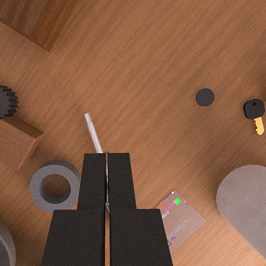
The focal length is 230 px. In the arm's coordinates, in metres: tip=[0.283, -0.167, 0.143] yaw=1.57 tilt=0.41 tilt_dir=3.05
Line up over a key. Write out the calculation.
Key: pixel (255, 113)
Going straight down, the gripper lands at: (104, 142)
Offset right in the image ~ 0.156 m
Offset up in the image ~ 0.027 m
Image right, in the arm's axes = (cos(yaw), sin(yaw)) = (cos(1.57), sin(1.57)) = (0.001, 1.000)
Image up, in the arm's axes = (-sin(yaw), cos(yaw)) = (-1.000, 0.001)
Move = offset right * image right + offset up * image up = 0.156 * (0.001, 1.000) + 0.027 * (-1.000, 0.001) = (-0.027, 0.156) m
New position = tip + move = (0.283, -0.167) + (-0.027, 0.156) = (0.256, -0.011) m
Distance to move = sqrt((-0.027)**2 + 0.156**2) = 0.158 m
Lined up before the move (within 0.02 m)? 0.158 >= 0.02, so no
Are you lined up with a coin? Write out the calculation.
Coin: pixel (204, 97)
Going straight down, the gripper lands at: (104, 142)
Offset right in the image ~ 0.104 m
Offset up in the image ~ 0.044 m
Image right, in the arm's axes = (cos(yaw), sin(yaw)) = (cos(1.57), sin(1.57)) = (0.001, 1.000)
Image up, in the arm's axes = (-sin(yaw), cos(yaw)) = (-1.000, 0.001)
Move = offset right * image right + offset up * image up = 0.104 * (0.001, 1.000) + 0.044 * (-1.000, 0.001) = (-0.044, 0.104) m
New position = tip + move = (0.283, -0.167) + (-0.044, 0.104) = (0.239, -0.063) m
Distance to move = sqrt((-0.044)**2 + 0.104**2) = 0.113 m
Lined up (within 0.02 m)? 0.113 >= 0.02, so no
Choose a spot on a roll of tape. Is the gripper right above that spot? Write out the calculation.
Roll of tape: pixel (51, 199)
Going straight down, the gripper lands at: (104, 142)
Offset right in the image ~ -0.058 m
Offset up in the image ~ -0.058 m
Image right, in the arm's axes = (cos(yaw), sin(yaw)) = (cos(1.57), sin(1.57)) = (0.001, 1.000)
Image up, in the arm's axes = (-sin(yaw), cos(yaw)) = (-1.000, 0.001)
Move = offset right * image right + offset up * image up = -0.058 * (0.001, 1.000) + (-0.058) * (-1.000, 0.001) = (0.058, -0.058) m
New position = tip + move = (0.283, -0.167) + (0.058, -0.058) = (0.341, -0.225) m
Distance to move = sqrt(0.058**2 + (-0.058)**2) = 0.082 m
Lined up (within 0.02 m)? 0.082 >= 0.02, so no
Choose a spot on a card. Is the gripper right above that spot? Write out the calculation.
Card: pixel (178, 219)
Going straight down, the gripper lands at: (104, 142)
Offset right in the image ~ 0.082 m
Offset up in the image ~ -0.091 m
Image right, in the arm's axes = (cos(yaw), sin(yaw)) = (cos(1.57), sin(1.57)) = (0.001, 1.000)
Image up, in the arm's axes = (-sin(yaw), cos(yaw)) = (-1.000, 0.001)
Move = offset right * image right + offset up * image up = 0.082 * (0.001, 1.000) + (-0.091) * (-1.000, 0.001) = (0.091, 0.082) m
New position = tip + move = (0.283, -0.167) + (0.091, 0.082) = (0.374, -0.085) m
Distance to move = sqrt(0.091**2 + 0.082**2) = 0.122 m
Lined up (within 0.02 m)? 0.122 >= 0.02, so no
